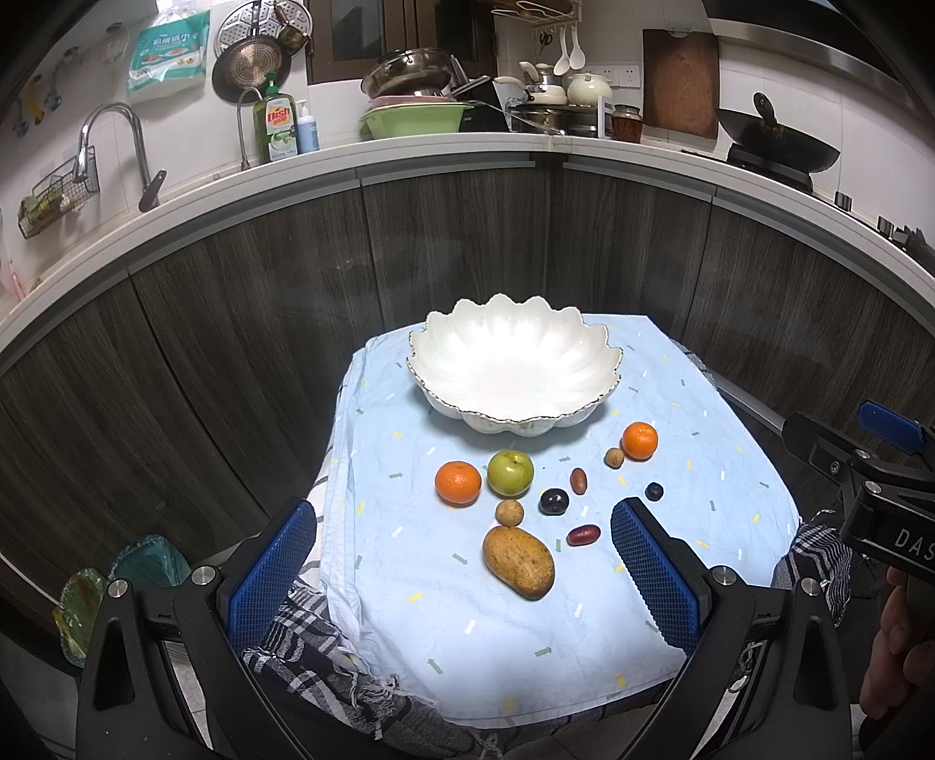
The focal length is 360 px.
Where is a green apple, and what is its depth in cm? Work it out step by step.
Location: (511, 470)
Opposite edges: (487, 473), (533, 473)
Apparent span = 533 - 487 = 46 px
Actual span ≈ 4.6 cm
Distance = focal length × actual span / apparent span = 360 × 4.6 / 46 = 36.0 cm
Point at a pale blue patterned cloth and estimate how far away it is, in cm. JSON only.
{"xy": [416, 603], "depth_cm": 27.6}
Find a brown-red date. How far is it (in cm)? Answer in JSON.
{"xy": [585, 534], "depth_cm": 30.8}
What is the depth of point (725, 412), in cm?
42.0
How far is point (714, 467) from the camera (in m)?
0.357
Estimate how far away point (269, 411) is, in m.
0.597
